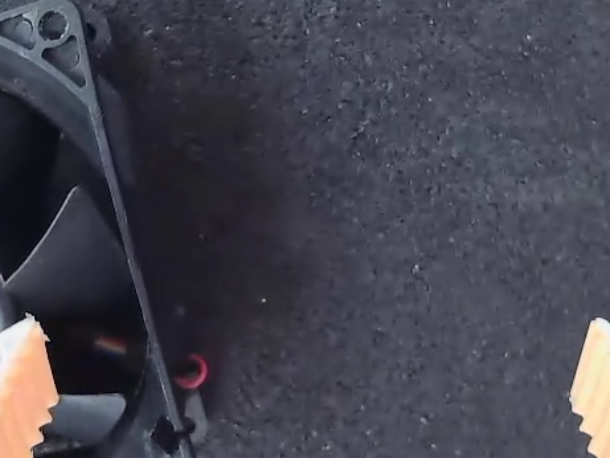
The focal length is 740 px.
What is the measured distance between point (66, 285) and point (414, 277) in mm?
74

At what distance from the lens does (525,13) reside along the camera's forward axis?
0.473ft

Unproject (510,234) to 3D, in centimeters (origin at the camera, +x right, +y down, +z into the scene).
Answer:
(4.5, 0.1, 15.5)

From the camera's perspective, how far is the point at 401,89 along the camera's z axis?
0.478ft

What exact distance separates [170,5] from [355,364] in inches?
3.39

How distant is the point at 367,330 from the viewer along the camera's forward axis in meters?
0.16

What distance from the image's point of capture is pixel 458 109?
0.15 meters

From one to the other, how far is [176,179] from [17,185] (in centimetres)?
3.8

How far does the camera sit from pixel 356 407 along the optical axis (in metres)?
0.16

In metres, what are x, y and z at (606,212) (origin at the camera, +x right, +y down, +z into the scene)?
(0.070, -0.004, 0.157)

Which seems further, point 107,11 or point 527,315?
point 527,315

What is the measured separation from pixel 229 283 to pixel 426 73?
6.0cm

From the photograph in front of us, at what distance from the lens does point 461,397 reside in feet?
0.54

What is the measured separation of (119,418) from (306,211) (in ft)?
0.19

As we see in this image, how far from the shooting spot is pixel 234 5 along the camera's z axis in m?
0.14

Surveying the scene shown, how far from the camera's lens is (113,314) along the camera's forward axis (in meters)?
0.12

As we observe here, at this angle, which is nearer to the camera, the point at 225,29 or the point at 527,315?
the point at 225,29

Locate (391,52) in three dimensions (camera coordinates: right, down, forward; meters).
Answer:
(0.017, -0.036, 0.144)

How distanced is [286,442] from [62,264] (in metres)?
0.07

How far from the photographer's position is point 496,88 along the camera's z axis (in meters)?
0.15

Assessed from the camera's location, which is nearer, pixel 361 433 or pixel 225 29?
pixel 225 29
